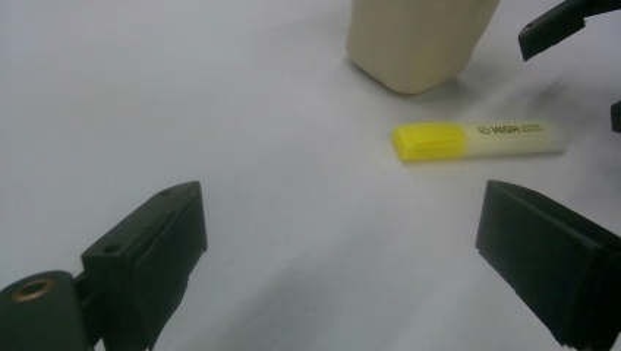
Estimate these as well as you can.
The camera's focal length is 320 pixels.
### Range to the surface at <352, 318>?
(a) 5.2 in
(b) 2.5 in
(a)

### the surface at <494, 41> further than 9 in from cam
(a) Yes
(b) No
(a)

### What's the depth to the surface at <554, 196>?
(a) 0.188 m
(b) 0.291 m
(a)

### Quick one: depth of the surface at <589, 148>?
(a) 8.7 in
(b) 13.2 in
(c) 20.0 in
(a)

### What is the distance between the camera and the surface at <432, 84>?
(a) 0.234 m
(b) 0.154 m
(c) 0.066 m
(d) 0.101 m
(a)

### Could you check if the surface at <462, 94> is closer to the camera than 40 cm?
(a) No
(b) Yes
(b)

